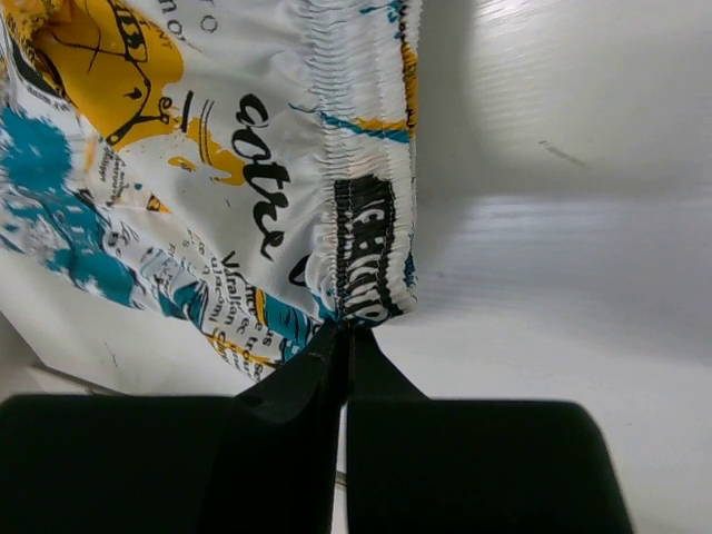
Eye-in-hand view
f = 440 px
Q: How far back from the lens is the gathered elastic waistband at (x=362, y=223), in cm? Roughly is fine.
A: About 14 cm.
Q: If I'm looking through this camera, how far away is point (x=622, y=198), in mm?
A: About 137 mm.
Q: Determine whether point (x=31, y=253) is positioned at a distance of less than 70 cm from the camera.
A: Yes.
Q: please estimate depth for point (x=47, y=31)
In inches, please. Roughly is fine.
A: About 7 in.
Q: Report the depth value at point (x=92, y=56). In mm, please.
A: About 182 mm.
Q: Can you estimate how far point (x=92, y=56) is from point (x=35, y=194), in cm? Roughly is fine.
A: About 15 cm.
